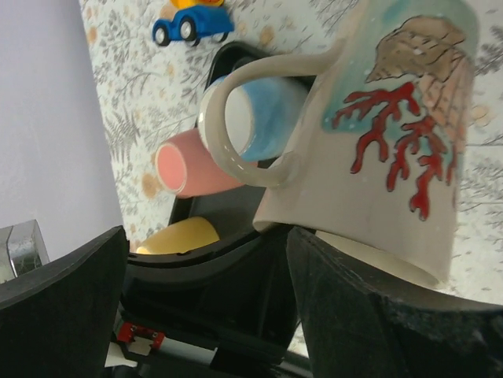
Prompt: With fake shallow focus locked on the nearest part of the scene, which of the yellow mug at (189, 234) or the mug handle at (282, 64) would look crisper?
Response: the mug handle

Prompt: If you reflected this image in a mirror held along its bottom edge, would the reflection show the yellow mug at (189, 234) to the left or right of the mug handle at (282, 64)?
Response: left

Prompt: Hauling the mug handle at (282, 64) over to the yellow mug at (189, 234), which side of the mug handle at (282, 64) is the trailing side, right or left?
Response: right

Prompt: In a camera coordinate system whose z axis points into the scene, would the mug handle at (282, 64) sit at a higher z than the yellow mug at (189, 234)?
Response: no

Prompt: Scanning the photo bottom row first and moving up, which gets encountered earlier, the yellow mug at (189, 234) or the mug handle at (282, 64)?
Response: the yellow mug

